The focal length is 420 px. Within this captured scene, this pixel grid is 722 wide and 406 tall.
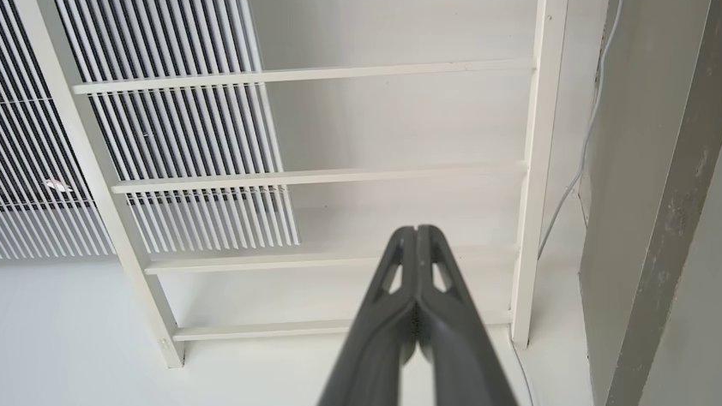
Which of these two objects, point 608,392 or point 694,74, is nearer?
point 694,74

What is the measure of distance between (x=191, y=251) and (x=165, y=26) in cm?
50.4

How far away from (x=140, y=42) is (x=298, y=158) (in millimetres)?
422

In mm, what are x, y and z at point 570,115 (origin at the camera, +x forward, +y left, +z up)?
(918, -479, 201)

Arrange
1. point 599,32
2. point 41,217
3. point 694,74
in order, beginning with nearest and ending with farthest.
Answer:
point 694,74
point 599,32
point 41,217

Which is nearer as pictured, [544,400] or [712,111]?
[712,111]

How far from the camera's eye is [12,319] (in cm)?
119.7

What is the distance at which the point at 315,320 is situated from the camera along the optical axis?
41.32 inches

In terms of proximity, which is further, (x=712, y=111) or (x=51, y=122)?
(x=51, y=122)

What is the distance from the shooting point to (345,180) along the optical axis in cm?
81.0

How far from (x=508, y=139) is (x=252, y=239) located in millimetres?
659

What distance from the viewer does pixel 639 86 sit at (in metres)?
0.679

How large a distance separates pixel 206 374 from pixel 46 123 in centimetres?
69.8

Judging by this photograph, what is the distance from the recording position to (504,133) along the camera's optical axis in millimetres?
1004

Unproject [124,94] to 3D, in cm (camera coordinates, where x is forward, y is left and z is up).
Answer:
(82.0, 43.8, 20.2)

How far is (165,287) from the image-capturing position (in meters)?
1.117

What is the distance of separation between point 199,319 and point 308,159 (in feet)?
1.588

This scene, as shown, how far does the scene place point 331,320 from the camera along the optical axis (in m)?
1.037

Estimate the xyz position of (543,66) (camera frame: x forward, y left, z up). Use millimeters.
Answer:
(679, -306, 230)

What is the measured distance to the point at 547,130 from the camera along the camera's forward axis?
0.726 meters

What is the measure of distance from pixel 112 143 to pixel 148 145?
7.1 centimetres

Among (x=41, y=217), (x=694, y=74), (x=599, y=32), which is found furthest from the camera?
(x=41, y=217)

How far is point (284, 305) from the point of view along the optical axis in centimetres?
107.3
